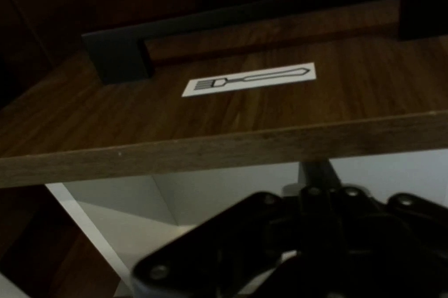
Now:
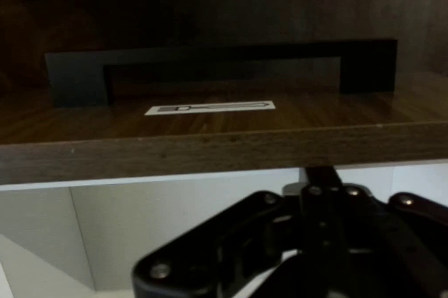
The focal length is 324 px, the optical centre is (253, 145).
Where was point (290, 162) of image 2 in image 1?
moved
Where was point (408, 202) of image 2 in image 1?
on the gripper
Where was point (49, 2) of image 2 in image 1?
out of view
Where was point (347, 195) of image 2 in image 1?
on the gripper
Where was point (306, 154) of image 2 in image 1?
moved
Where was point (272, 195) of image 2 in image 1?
on the gripper
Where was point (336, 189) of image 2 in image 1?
on the gripper
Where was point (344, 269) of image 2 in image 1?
on the gripper
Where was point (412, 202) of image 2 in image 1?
on the gripper
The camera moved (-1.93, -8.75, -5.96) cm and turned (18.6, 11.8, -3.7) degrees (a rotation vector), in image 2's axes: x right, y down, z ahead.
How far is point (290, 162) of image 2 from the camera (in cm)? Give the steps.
Match in image 1: it moved, so can't triangulate
Estimated depth ≈ 15.0 cm
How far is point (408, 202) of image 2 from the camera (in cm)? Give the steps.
Match in image 1: it moves with the camera, so can't triangulate
Estimated depth ≈ 11.8 cm
